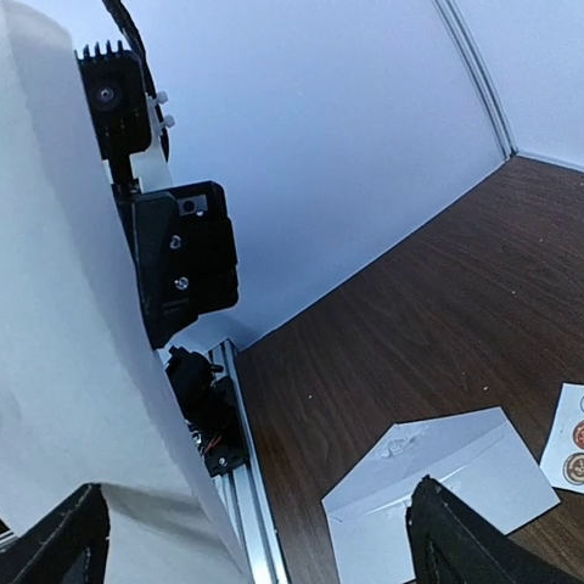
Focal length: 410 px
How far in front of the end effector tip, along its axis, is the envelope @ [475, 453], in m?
0.194 metres
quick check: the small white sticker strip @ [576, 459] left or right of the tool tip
right
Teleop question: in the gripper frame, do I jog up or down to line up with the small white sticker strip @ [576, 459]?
down
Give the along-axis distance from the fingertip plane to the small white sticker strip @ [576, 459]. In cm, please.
12.9 centimetres
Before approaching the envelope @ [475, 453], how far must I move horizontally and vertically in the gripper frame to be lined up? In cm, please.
right by 22.1 centimetres / down by 20.5 centimetres
